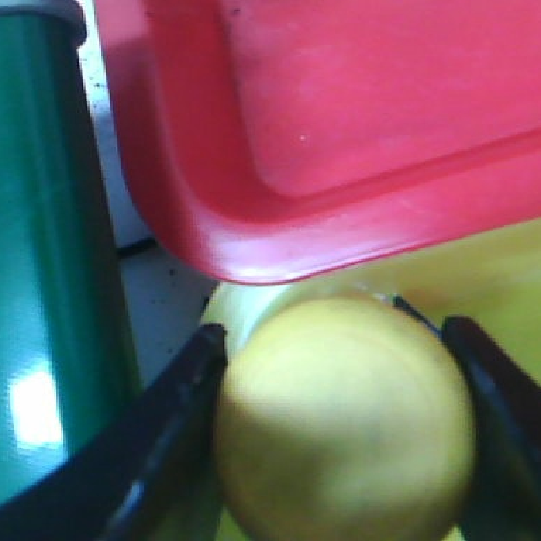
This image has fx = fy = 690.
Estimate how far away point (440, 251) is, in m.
0.15
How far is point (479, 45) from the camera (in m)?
0.18
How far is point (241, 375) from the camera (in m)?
0.09
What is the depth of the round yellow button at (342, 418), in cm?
8.8
